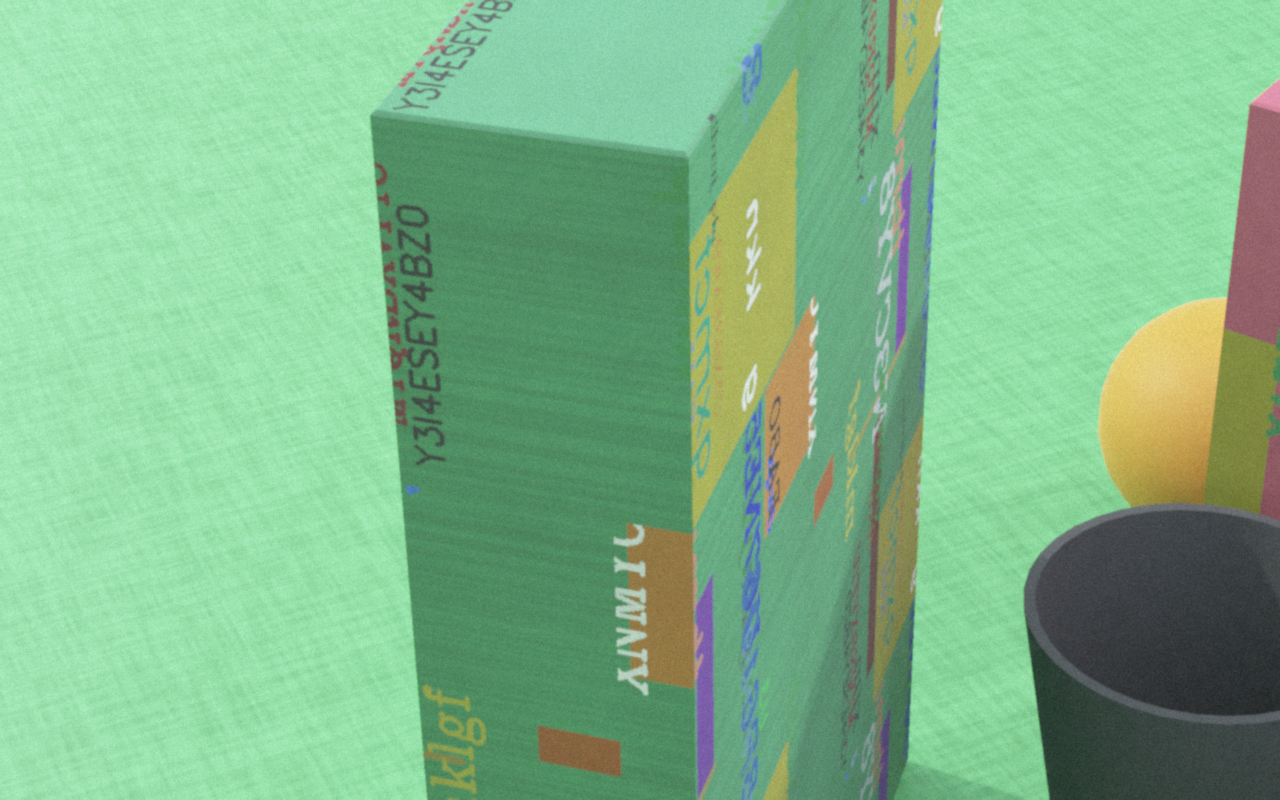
Input: Depth-wise, which is further back, pixel (1050, 62) or pixel (535, 728)?
Output: Pixel (1050, 62).
Input: Looking at this photo, what's the depth of pixel (1165, 86)?
Output: I'd say 107.7 cm.
Input: Find the depth of pixel (547, 647).
Output: Its depth is about 49.6 cm.
Input: Who's farther from the camera here, pixel (826, 639) or pixel (1227, 571)?
Output: Farther: pixel (1227, 571)
Input: what's the real distance pixel (1165, 86) to pixel (535, 728)
Output: Close to 64.0 cm.
Input: So how far is pixel (1227, 571) from pixel (1050, 62)?
Output: approx 42.8 cm
